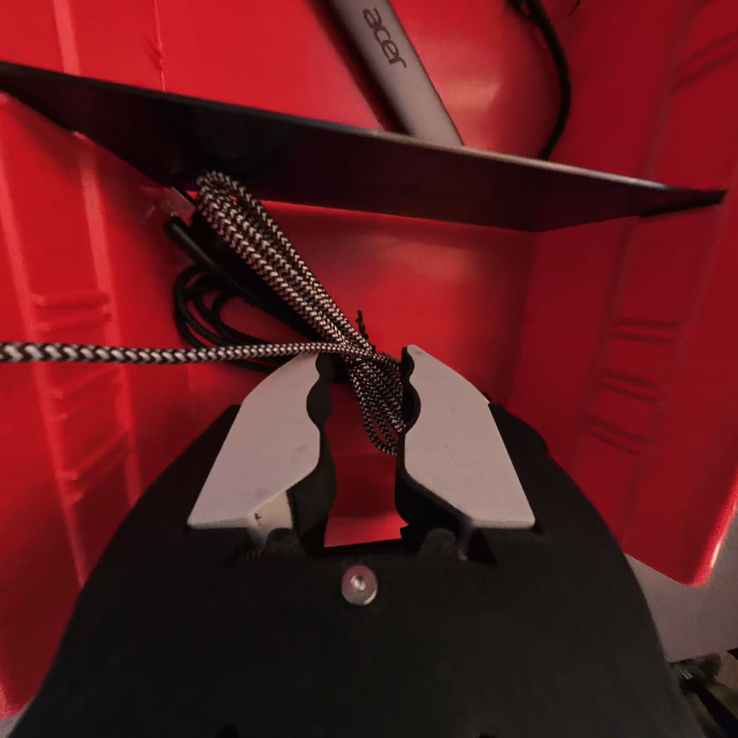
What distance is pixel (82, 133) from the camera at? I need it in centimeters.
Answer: roughly 8.1 centimeters
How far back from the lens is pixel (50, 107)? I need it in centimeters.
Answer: roughly 6.8 centimeters
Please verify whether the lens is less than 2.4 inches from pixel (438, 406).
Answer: no
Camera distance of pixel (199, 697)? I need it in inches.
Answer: roughly 1.6 inches
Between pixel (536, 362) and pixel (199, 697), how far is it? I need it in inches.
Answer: roughly 7.3 inches
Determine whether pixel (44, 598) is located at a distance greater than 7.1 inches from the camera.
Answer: no
